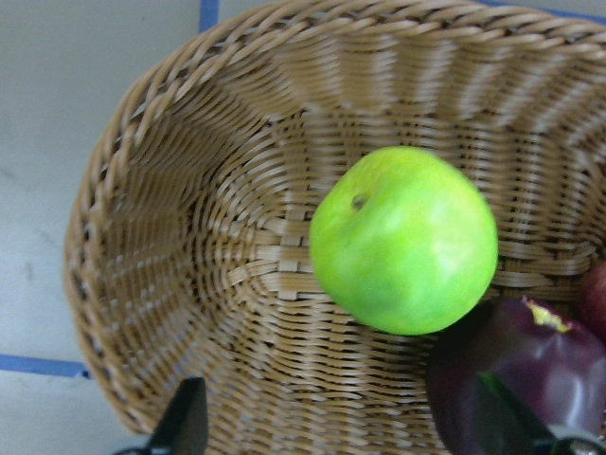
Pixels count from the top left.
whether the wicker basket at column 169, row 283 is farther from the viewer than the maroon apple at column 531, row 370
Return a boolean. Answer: true
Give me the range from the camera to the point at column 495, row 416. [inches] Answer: It's 5.0 in away.
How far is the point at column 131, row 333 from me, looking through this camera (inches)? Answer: About 8.2 in.
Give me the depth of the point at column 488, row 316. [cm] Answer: Its depth is about 21.5 cm.
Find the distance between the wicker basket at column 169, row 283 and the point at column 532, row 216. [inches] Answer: Just about 8.2 in.
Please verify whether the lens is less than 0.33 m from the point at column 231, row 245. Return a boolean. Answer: true
